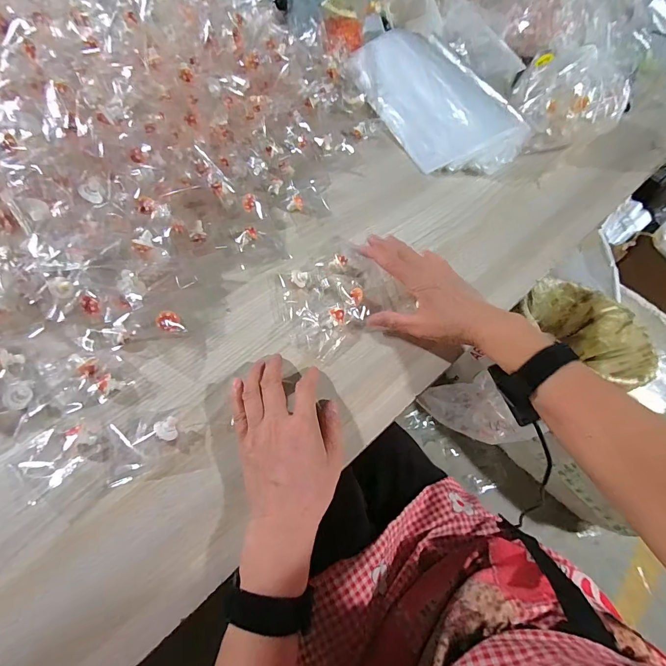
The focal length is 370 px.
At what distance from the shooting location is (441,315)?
1.238 ft

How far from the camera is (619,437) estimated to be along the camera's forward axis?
27.8 centimetres

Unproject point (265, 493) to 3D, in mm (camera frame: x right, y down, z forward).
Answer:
(-54, 128, 297)

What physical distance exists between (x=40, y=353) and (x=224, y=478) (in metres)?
0.227

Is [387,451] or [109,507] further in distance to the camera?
[387,451]

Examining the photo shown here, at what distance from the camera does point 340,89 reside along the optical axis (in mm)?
630

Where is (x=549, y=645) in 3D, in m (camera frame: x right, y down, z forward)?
(0.164, 0.236, 0.281)

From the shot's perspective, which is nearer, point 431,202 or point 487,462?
point 431,202

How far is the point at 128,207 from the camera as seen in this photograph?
0.412 metres

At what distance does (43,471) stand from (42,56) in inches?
16.89

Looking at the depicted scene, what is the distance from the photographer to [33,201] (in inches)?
14.48

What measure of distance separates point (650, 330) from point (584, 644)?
1.138 meters

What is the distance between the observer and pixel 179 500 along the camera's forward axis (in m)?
0.321

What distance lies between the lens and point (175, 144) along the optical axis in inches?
19.24

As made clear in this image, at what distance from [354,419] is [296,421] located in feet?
0.239

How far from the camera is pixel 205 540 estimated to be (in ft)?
1.005

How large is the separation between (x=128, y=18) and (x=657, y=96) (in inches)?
37.94

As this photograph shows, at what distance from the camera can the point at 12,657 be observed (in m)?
0.260

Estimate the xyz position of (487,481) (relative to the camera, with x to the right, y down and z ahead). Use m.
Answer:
(0.430, 0.412, 1.032)

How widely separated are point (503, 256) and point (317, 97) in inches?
15.30

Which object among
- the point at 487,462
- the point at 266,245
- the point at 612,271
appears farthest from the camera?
the point at 487,462

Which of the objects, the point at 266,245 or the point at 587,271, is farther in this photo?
the point at 587,271

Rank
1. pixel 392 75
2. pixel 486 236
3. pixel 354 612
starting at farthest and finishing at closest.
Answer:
1. pixel 392 75
2. pixel 486 236
3. pixel 354 612
